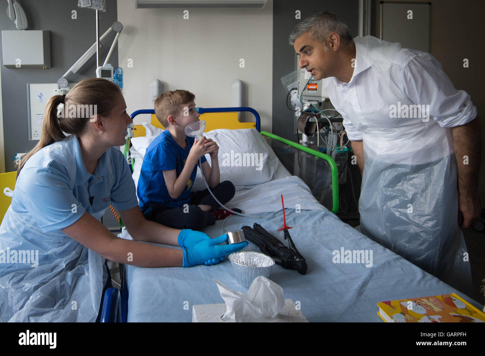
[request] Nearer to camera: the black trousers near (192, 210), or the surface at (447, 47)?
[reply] The black trousers near (192, 210) sits closer.
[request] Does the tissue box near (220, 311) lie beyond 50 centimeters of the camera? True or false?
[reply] true
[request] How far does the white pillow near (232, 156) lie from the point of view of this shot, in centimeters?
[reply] It's about 240.7 centimeters away.
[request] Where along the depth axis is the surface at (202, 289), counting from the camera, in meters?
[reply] Depth: 1.335 meters.
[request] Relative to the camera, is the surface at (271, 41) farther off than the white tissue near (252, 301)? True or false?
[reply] true
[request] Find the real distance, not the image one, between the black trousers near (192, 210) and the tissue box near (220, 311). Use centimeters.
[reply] Estimated: 63.1 centimeters.
